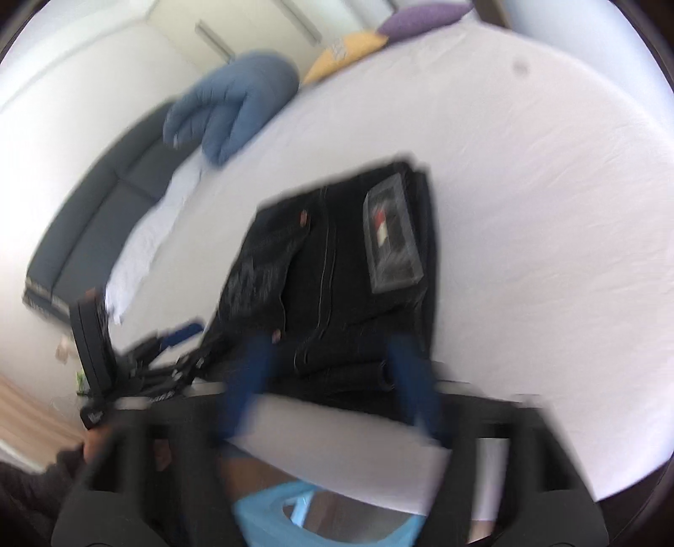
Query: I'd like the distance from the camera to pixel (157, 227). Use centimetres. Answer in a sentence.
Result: The depth of pixel (157, 227) is 104.5 cm.
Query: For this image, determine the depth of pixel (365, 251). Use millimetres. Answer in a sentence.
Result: The distance from the camera to pixel (365, 251) is 183 mm.
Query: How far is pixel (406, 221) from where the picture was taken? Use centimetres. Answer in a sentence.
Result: Seen from the camera, pixel (406, 221) lies at a depth of 17.0 cm.
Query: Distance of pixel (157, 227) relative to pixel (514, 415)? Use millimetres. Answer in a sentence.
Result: The real-world distance between pixel (514, 415) and pixel (157, 227) is approximately 1386 mm.
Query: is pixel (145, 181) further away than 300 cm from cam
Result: No
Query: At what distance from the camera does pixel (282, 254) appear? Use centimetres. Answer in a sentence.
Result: The camera is separated from pixel (282, 254) by 22.2 cm.
